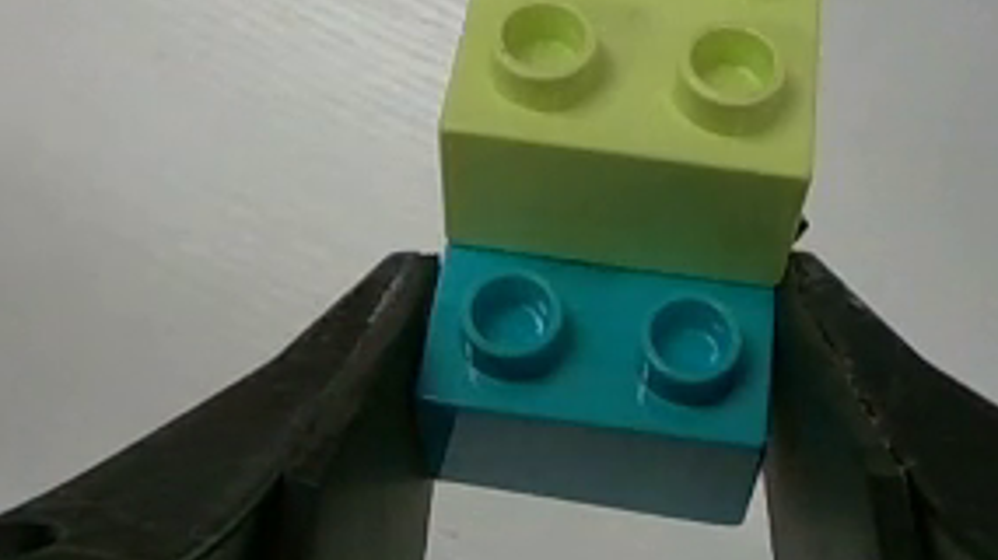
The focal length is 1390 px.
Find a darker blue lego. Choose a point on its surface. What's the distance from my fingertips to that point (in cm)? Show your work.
Where the fingertips would meet: at (594, 278), depth ≈ 14.9 cm
Darker blue lego: at (600, 386), depth ≈ 12.2 cm
Forward = object depth - fingertip depth = 12.2 - 14.9 = -2.7 cm
Right of the fingertips ≈ 0.1 cm
Down from the fingertips ≈ 0.6 cm
Total distance = √(forward² + right² + down²) = √((-2.7)² + 0.1² + 0.6²) = 2.8 cm
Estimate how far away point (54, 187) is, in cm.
34.6
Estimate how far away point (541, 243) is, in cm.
12.5
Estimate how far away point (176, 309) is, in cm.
33.4
